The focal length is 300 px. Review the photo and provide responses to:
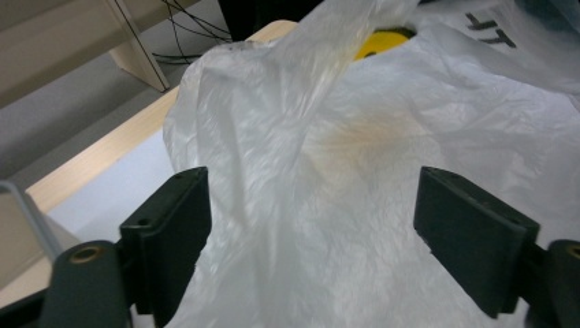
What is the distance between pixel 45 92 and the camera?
1924 mm

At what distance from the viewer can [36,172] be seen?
1.427 meters

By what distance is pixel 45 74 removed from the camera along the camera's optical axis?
4.178 feet

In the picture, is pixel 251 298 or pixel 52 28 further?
pixel 52 28

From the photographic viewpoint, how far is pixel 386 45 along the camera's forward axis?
1.393ft

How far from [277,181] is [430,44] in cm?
30.4

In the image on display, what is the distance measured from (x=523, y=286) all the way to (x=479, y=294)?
0.011 meters

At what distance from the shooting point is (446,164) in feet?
0.923

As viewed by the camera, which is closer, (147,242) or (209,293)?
(147,242)

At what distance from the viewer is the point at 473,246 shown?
0.245 feet

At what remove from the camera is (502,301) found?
0.068 metres

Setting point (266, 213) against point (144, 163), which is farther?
point (144, 163)

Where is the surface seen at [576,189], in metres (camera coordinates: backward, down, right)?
(-0.248, 0.021, 0.241)

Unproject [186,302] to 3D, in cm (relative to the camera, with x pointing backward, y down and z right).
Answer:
(-24.2, 11.4, -8.4)

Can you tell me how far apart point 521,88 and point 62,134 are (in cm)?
196.2

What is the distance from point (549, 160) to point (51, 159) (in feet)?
6.175

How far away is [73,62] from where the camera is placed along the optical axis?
1324mm
